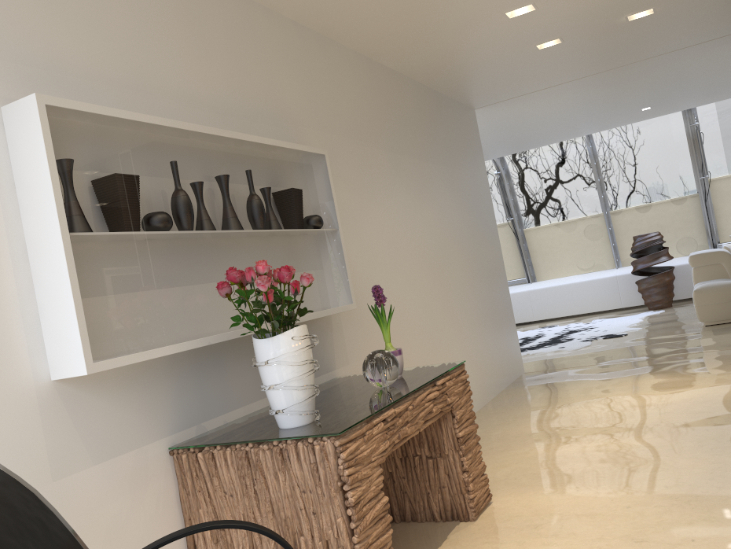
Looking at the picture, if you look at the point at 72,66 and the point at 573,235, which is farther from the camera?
the point at 573,235

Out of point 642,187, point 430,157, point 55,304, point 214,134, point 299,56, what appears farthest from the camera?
point 642,187

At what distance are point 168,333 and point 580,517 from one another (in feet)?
6.65

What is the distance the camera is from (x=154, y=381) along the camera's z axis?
273 cm

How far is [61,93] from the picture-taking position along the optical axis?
257cm

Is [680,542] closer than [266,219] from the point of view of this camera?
Yes

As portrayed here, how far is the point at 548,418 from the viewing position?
5.21 metres

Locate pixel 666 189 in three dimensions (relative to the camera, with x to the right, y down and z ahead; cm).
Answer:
(508, -144, 1170)

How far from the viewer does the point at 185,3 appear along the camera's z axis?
3.33m

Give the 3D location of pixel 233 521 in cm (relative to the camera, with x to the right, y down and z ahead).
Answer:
(-38, 71, 201)

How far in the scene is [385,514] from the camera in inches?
102

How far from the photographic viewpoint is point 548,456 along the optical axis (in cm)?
424

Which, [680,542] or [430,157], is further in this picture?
[430,157]

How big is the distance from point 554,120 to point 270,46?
19.6 ft

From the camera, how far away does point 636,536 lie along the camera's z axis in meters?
2.87

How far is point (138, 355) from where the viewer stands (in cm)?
245

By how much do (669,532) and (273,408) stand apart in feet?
5.60

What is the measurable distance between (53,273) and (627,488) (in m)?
2.80

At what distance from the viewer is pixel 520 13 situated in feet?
16.0

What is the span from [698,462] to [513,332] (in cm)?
382

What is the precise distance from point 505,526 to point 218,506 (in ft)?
4.58

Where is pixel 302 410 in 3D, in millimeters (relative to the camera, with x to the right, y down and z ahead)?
(-239, 512, 2633)

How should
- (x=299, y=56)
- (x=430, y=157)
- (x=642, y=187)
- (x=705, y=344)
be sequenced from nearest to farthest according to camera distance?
(x=299, y=56)
(x=430, y=157)
(x=705, y=344)
(x=642, y=187)
